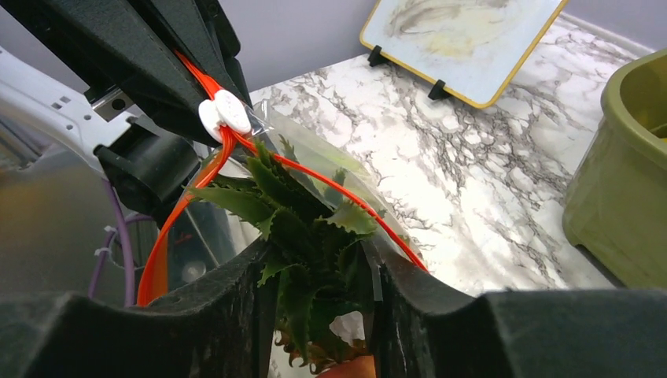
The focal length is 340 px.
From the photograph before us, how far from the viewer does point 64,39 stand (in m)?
0.137

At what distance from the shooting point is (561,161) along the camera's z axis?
44.4 cm

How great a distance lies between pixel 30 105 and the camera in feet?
1.092

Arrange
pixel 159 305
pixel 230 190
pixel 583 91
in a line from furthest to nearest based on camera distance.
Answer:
pixel 583 91, pixel 230 190, pixel 159 305

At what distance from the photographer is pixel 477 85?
488 mm

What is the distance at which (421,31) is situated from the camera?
1.820 feet

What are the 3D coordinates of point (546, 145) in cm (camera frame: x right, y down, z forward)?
(28.8, -6.3, 46.3)

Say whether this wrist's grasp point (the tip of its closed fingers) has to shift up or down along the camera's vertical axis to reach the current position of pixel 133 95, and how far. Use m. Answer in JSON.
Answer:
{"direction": "up", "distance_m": 0.062}

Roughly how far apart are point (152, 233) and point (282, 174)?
1.324 feet

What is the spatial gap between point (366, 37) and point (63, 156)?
0.572 metres

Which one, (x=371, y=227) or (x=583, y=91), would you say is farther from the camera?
(x=583, y=91)

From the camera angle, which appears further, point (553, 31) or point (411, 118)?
point (553, 31)

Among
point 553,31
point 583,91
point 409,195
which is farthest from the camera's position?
point 553,31

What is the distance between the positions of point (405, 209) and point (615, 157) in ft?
0.702

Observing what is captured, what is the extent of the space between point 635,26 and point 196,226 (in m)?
0.787

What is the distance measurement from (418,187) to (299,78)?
0.330m

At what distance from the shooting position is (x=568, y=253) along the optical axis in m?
0.364

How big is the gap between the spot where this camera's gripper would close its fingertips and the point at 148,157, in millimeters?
270

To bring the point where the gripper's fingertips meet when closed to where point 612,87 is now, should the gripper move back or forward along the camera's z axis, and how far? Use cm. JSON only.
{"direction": "forward", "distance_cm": 12.3}

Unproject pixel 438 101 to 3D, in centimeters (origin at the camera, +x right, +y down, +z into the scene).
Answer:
(16.4, -14.4, 54.6)

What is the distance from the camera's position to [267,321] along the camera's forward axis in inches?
4.12

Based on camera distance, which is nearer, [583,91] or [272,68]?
[583,91]

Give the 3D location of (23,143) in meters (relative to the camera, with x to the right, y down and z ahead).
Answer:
(-0.524, -0.080, 0.564)

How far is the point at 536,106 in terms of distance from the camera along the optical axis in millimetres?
512

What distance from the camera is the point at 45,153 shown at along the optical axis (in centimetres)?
58.5

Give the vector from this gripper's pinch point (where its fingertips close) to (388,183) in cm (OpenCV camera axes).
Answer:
(7.6, -2.8, 30.6)

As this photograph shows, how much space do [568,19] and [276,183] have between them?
0.806 metres
